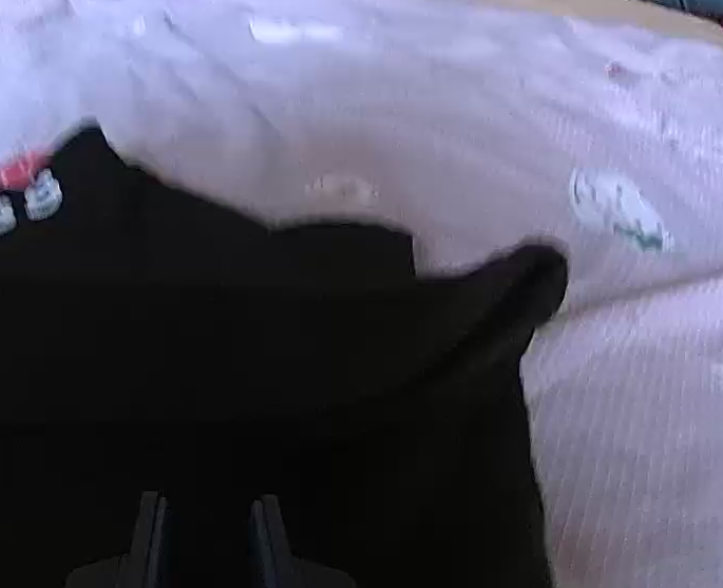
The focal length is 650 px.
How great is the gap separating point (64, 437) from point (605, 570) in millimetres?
158

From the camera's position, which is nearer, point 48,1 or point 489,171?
point 489,171

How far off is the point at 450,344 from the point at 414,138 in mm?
185

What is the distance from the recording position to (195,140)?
12.95 inches

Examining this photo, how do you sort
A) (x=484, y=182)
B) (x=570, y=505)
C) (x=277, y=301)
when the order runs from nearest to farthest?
(x=570, y=505) < (x=277, y=301) < (x=484, y=182)

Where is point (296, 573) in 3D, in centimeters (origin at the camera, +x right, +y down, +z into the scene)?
(-0.8, 4.1, 8.9)

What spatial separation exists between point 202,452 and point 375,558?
0.171 ft

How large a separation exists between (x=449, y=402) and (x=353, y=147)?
0.620ft

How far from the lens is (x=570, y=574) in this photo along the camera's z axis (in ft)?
0.54

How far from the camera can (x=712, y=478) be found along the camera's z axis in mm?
199

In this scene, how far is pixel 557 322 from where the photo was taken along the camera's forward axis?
240 millimetres

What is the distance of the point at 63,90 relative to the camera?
0.36 meters

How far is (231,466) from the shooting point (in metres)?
0.16

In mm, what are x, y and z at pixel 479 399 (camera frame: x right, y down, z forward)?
(36, 30, 188)

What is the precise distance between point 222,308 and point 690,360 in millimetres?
187

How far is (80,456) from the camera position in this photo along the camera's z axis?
0.15 m

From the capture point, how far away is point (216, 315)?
7.88 inches

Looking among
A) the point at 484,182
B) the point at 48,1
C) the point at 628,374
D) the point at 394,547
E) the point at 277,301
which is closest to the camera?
the point at 394,547

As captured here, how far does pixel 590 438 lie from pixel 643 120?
1.009 ft

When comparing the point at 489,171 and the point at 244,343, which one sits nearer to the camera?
the point at 244,343

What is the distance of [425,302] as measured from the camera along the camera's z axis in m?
0.21

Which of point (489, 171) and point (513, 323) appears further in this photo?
point (489, 171)

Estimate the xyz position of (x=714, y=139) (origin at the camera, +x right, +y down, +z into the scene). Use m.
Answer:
(0.269, -0.117, 0.424)
